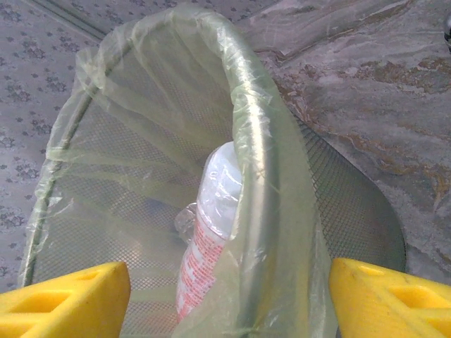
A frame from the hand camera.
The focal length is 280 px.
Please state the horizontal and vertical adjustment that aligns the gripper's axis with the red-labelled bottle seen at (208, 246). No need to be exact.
left: 0.01 m and down: 0.02 m

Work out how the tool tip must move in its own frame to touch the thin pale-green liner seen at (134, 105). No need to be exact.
left: 0.08 m, up: 0.02 m and forward: 0.17 m

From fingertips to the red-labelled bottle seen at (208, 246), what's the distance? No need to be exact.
0.04 m

